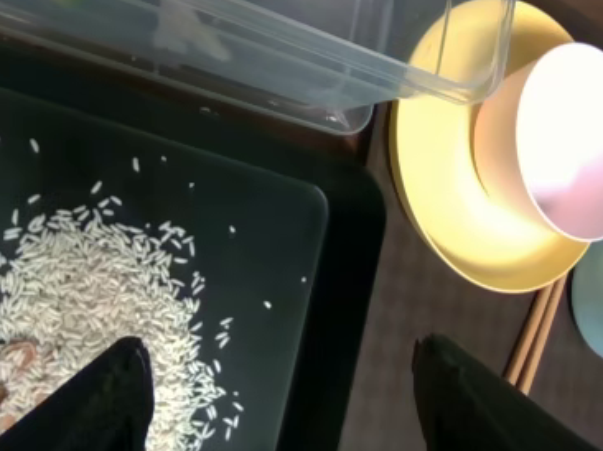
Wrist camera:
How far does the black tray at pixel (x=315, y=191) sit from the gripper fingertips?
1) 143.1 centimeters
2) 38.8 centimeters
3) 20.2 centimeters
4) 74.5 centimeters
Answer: 3
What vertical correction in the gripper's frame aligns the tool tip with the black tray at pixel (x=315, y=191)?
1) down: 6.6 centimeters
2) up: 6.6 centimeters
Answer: 1
